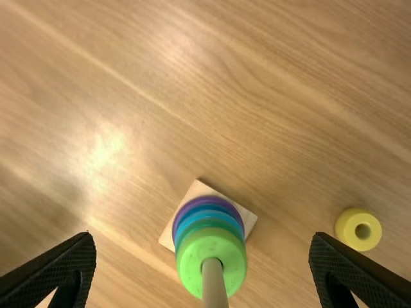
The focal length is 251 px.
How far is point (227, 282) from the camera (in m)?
0.180
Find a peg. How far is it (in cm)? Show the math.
Location: (213, 282)
Edges: (203, 285), (223, 282)
Size in pixels = √((223 - 203)² + (285 - 282)²) = 20 px
True size ≈ 1.2 cm
Depth = focal length · true size / size in pixels = 251 · 1.2 / 20 = 15.1 cm
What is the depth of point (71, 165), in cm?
30.0
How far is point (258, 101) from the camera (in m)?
0.299
